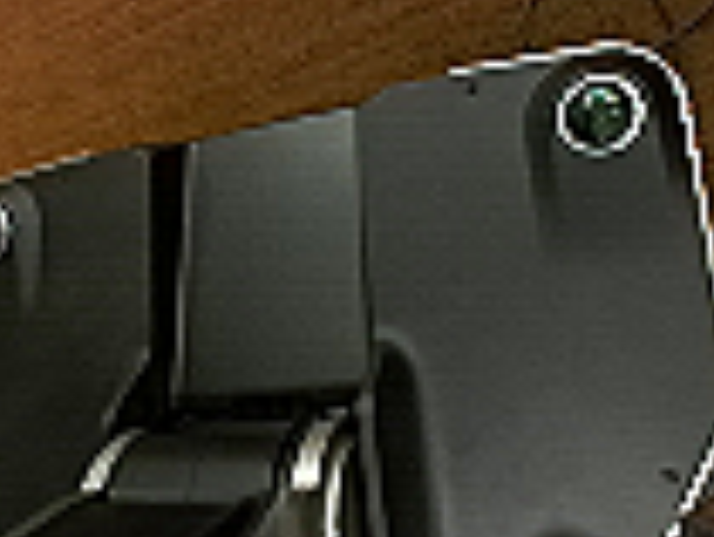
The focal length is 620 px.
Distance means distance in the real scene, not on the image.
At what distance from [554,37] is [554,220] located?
35.7 centimetres

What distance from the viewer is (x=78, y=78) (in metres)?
0.854

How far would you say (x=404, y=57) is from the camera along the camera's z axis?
711 millimetres

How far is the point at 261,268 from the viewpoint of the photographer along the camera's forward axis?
481 mm

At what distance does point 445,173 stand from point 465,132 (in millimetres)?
32

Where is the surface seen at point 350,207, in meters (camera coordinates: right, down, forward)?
(-0.004, -0.045, 0.448)

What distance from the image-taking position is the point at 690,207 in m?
0.374

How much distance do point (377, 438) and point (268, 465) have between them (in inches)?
3.25

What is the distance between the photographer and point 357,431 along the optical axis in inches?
16.17

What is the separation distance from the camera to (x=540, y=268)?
40.3 centimetres

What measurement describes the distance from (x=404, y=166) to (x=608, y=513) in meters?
0.263

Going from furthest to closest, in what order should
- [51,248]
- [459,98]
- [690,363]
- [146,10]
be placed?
[146,10] > [51,248] > [459,98] > [690,363]

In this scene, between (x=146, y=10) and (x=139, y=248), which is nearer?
(x=139, y=248)

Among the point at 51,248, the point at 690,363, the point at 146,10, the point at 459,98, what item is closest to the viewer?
the point at 690,363

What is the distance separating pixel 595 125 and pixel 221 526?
13.10 inches

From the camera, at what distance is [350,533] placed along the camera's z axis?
387 mm

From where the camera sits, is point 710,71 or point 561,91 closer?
point 561,91

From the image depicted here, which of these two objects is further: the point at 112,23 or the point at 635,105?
the point at 112,23

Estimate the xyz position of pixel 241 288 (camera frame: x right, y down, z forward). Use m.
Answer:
(-0.090, 0.016, 0.489)

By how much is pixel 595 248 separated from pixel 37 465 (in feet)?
1.592

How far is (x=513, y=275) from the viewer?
408 millimetres

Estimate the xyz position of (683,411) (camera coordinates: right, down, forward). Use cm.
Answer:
(20.0, 8.8, 36.9)

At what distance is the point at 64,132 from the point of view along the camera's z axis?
0.880 m
